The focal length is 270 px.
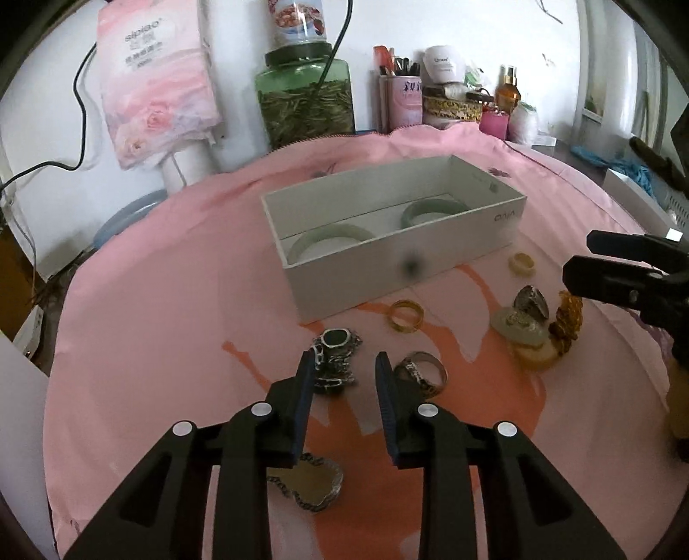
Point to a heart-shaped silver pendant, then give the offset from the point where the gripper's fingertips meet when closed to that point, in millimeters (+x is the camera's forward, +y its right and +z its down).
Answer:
[308, 483], offset (-37, -16, 49)

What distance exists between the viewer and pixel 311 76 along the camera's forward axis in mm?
228

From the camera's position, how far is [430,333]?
14.8 centimetres

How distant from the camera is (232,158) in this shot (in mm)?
340

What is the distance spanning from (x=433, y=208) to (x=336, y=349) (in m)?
0.16

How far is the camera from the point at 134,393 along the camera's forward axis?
12.9cm

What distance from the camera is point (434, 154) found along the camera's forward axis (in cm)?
32.7

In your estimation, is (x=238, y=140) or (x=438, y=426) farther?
(x=238, y=140)

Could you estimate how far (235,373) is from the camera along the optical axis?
140 millimetres

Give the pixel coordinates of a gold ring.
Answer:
(404, 315)

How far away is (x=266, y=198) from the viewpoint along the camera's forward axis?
7.35 inches

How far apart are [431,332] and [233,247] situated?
0.576 feet

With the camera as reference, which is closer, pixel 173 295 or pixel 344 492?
pixel 344 492

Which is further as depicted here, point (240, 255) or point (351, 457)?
point (240, 255)

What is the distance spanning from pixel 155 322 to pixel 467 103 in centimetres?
48.0

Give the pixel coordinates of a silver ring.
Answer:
(423,371)

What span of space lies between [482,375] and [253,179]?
27.0 cm

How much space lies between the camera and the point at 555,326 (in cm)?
12.2

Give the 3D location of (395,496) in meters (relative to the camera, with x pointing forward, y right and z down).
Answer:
(0.091, 0.022, 0.091)

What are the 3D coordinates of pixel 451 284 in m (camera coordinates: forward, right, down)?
(0.171, 0.073, -0.006)
